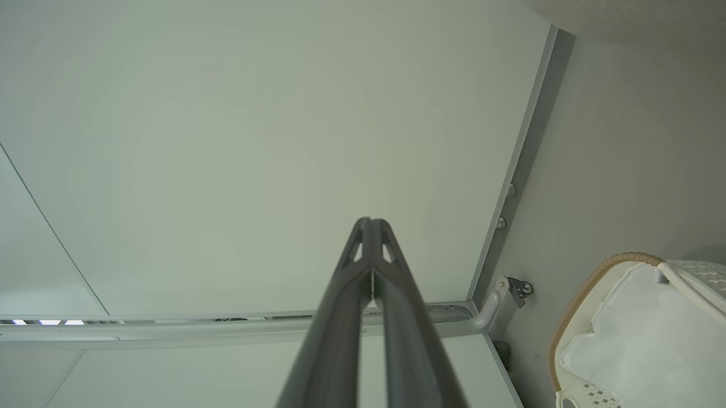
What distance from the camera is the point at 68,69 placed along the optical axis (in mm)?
485

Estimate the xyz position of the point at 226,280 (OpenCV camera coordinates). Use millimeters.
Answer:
(-383, 217, 773)

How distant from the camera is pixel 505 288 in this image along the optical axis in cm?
71.4

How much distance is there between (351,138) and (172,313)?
76.4cm

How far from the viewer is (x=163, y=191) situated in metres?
0.624

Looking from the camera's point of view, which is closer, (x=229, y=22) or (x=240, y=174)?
(x=229, y=22)

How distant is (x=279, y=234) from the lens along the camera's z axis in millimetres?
716

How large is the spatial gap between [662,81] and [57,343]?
1384mm

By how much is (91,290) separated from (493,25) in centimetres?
117.0

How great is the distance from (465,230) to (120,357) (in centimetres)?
95.7

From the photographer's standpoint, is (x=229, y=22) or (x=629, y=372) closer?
(x=629, y=372)

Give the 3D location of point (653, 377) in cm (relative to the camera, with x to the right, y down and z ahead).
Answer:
(41.2, 24.8, 36.7)

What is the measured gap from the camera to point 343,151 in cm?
63.5

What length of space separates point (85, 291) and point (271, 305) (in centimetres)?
48.6

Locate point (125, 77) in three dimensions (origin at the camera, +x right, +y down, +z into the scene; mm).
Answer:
(-447, -236, 504)

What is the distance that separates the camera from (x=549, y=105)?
0.636 metres

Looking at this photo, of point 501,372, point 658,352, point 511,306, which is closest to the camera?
point 658,352

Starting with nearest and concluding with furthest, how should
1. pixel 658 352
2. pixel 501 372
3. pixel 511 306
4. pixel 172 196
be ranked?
pixel 658 352
pixel 172 196
pixel 501 372
pixel 511 306

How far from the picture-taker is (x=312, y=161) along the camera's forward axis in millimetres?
637

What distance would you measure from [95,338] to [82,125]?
56.3cm

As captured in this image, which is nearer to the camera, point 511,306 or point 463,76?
point 463,76

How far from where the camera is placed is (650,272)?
1.098 feet

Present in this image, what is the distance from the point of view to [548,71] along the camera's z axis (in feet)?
1.963
